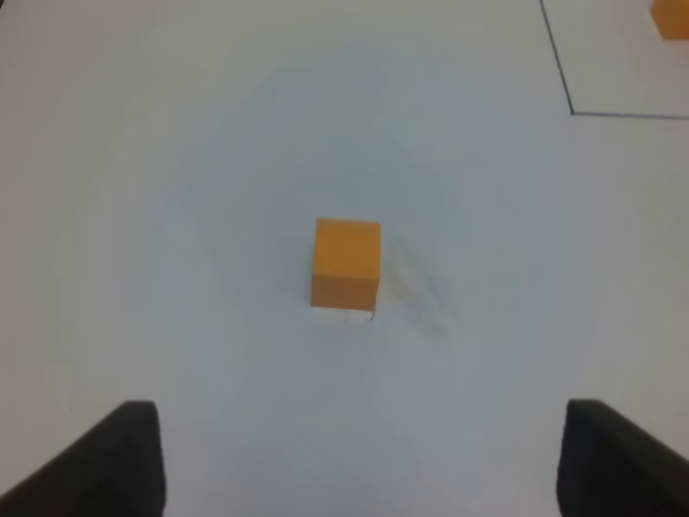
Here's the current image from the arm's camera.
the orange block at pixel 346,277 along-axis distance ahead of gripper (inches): 9
